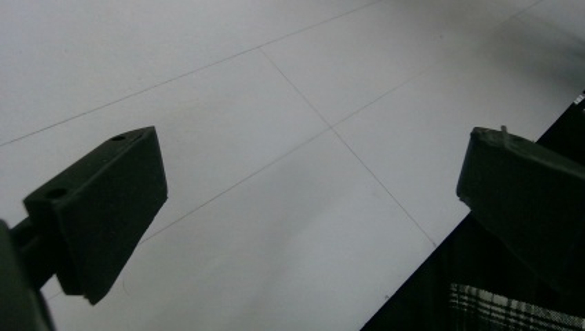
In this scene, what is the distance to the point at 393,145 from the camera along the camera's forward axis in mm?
224

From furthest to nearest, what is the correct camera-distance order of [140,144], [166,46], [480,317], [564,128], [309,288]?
[564,128] → [166,46] → [480,317] → [309,288] → [140,144]

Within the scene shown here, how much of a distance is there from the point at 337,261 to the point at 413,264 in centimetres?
4.9

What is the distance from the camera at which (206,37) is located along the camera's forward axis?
23.8cm

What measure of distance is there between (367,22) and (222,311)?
0.273 metres

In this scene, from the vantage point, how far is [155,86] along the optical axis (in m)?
0.207

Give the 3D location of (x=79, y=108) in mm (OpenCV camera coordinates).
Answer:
(-134, -36, 188)

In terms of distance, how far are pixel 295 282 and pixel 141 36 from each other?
20.8 cm

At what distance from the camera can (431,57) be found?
280 mm

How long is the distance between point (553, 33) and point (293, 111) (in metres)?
0.349

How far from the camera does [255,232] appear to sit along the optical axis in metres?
0.173

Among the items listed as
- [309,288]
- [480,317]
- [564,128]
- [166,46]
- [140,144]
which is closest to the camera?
[140,144]

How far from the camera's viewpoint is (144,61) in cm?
21.5

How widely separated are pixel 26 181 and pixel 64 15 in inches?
5.32

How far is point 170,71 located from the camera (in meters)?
0.215

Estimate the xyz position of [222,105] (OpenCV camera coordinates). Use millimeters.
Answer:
(-48, -42, 210)

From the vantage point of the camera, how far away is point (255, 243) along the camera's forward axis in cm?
17.0

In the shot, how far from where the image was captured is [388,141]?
0.737ft

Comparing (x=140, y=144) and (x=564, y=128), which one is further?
(x=564, y=128)

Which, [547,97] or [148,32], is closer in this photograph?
[148,32]

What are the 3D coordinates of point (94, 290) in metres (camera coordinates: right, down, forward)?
(-0.040, 0.026, 0.061)

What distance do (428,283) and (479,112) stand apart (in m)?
0.160

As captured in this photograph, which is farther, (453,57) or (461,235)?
(453,57)
